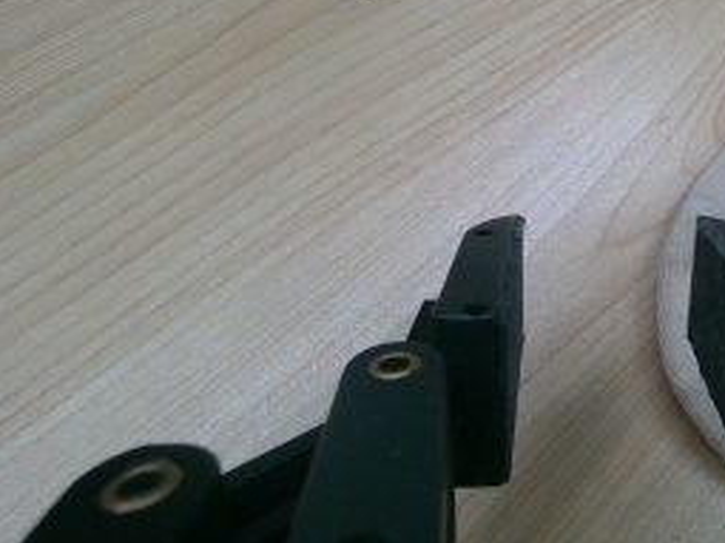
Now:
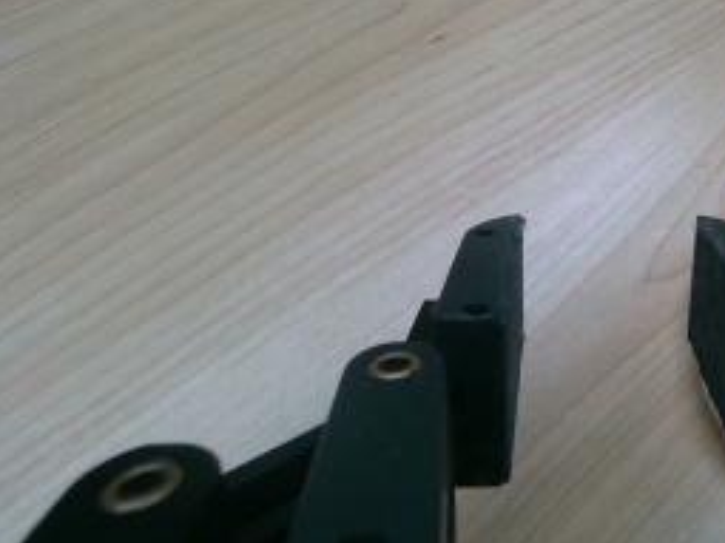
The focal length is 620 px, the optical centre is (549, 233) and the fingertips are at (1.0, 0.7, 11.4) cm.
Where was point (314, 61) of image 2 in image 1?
[240, 24]
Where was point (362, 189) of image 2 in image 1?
[293, 160]
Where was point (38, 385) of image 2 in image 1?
out of view
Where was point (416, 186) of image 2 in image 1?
[352, 154]
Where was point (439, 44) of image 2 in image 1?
[377, 0]
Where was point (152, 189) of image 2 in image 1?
[60, 170]
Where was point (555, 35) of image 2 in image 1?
out of view
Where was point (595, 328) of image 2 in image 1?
[546, 300]
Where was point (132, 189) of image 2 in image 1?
[38, 170]
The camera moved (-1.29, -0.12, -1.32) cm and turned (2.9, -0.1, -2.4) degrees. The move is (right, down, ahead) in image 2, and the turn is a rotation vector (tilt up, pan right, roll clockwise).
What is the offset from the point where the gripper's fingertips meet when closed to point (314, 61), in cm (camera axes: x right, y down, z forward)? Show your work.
Same point in image 1: (240, 24)
Lens distortion: small
Without the rotation = (240, 24) rotated by (-2.9, 0.1, 2.4) degrees = (255, 46)
Disparity in x = 255 - 314 = -59 px
Pixels from centre = 255 - 549 = -294 px
Depth = (focal length · move right - pixels from centre · move ahead) / disparity = (620 · (-1.29) - (-294) · (-1.32)) / (-59) = (-799.8 - 388.08) / (-59) = -1187.88 / (-59) = 20.1 cm
Right of the camera = (x - centre x) · depth / focal length = (314 - 549) · 20.1 / 620 = -7.6 cm
Down from the camera = (y - centre y) · depth / focal length = (61 - 233) · 20.1 / 620 = -5.6 cm
Offset = (right, down, depth) - fingertips = (-7.6, -5.6, 20.1) - (1.0, 0.7, 11.4) = (-8.6, -6.3, 8.7) cm
Between the fingers? no
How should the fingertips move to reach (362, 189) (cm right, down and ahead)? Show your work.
Same point in image 1: (293, 160)
Lens distortion: small
Without the rotation = (293, 160) rotated by (-2.9, 0.1, 2.4) degrees = (298, 181)
Disparity in x = 298 - 362 = -64 px
Pixels from centre = 298 - 549 = -251 px
Depth = (focal length · move right - pixels from centre · move ahead) / disparity = (620 · (-1.29) - (-251) · (-1.32)) / (-64) = (-799.8 - 331.32) / (-64) = -1131.12 / (-64) = 17.7 cm
Right of the camera = (x - centre x) · depth / focal length = (362 - 549) · 17.7 / 620 = -5.3 cm
Down from the camera = (y - centre y) · depth / focal length = (189 - 233) · 17.7 / 620 = -1.3 cm
Offset = (right, down, depth) - fingertips = (-5.3, -1.3, 17.7) - (1.0, 0.7, 11.4) = (-6.3, -2.0, 6.3) cm
Between the fingers? no
